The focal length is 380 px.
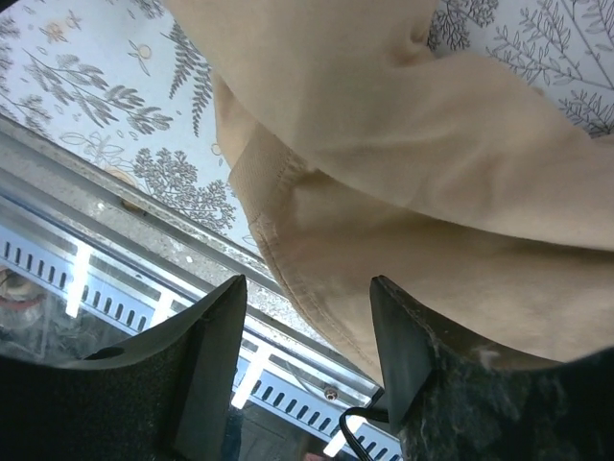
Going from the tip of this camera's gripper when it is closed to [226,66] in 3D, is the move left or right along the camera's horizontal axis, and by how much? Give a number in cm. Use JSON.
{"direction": "left", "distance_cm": 3.1}

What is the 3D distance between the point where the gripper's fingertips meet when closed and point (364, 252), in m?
0.04

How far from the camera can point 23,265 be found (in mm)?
321

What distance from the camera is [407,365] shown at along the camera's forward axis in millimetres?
99

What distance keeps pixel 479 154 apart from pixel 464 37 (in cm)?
9.3

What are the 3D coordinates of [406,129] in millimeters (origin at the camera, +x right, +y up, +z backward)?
(35, 39, -137)

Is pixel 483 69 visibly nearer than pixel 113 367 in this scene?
No

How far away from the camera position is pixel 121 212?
282 millimetres

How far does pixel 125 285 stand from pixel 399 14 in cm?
28.2

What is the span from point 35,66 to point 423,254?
280 mm

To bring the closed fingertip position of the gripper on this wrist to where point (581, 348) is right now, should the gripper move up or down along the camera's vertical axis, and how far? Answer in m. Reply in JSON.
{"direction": "down", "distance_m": 0.028}

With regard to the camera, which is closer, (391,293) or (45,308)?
(391,293)

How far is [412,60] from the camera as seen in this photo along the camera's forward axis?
0.13 metres

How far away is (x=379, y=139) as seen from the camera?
140 mm

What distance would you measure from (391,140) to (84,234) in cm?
26.4

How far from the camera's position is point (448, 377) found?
69 mm

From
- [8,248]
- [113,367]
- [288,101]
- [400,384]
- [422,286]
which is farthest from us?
[8,248]

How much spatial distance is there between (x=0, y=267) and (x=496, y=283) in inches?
15.39

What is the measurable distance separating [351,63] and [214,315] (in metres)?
0.09

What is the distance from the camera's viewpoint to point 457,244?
166mm

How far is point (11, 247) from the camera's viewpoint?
12.43 inches

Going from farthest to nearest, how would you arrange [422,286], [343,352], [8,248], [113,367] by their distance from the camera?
[8,248] → [343,352] → [422,286] → [113,367]

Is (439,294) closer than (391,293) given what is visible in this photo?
No

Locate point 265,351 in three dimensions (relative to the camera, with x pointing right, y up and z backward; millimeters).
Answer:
(-36, -94, -303)

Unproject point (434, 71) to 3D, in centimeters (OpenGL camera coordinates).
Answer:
(4.3, 5.7, -13.1)

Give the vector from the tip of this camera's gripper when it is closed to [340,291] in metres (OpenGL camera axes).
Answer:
(0.013, -0.006, -0.013)

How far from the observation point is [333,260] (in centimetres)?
16.9
